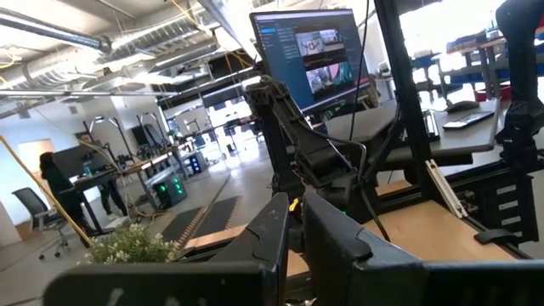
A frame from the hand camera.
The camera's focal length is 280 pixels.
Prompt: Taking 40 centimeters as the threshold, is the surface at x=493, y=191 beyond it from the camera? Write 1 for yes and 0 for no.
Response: 1

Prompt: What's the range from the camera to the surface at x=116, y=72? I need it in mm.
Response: Around 5202 millimeters.

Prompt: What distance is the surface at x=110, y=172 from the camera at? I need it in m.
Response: Around 4.009 meters.

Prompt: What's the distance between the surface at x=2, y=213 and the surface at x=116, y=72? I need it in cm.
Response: Around 309.2 centimeters.

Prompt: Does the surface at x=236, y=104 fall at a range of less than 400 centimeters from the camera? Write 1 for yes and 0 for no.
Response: 0

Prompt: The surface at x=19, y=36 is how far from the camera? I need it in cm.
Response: Around 363.9 centimeters.

